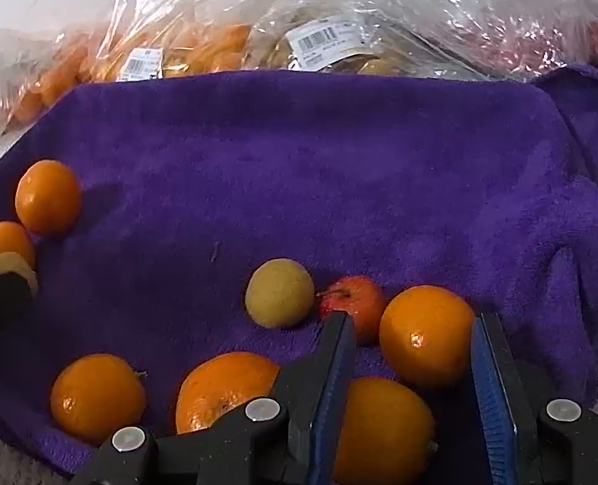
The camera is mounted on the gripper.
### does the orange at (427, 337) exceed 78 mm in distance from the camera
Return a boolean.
True

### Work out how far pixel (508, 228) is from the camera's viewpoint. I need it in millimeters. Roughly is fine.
Approx. 147 mm.

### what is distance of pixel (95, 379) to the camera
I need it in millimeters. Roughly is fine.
Approx. 137 mm.

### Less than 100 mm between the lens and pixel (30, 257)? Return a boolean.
False

